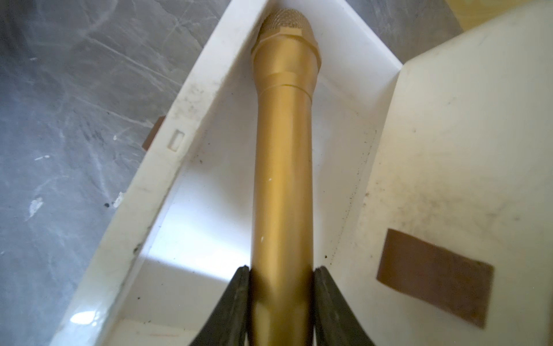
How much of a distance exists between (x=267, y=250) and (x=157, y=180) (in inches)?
2.14

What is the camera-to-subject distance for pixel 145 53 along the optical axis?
143 mm

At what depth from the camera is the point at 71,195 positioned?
12.8 centimetres

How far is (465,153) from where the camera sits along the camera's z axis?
8.4 cm

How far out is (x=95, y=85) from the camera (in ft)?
0.434

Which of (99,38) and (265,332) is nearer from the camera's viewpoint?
(265,332)

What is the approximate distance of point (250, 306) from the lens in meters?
0.081

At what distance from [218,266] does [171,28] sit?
7.27 inches

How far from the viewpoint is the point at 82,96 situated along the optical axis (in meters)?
0.130

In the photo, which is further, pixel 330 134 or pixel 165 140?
pixel 330 134

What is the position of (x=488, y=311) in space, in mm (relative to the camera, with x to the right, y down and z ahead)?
(69, 44, 63)

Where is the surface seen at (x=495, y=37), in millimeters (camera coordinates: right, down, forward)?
(103, -58, 91)

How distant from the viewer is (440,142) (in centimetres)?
9.5

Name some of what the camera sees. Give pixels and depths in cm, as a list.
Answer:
- single open drawer (167, 167): 8.4 cm

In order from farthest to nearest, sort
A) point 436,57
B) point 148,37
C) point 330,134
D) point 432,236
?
1. point 330,134
2. point 148,37
3. point 436,57
4. point 432,236

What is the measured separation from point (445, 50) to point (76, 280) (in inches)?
10.70

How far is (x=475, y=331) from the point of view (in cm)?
6.4

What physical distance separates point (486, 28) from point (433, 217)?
0.310 ft
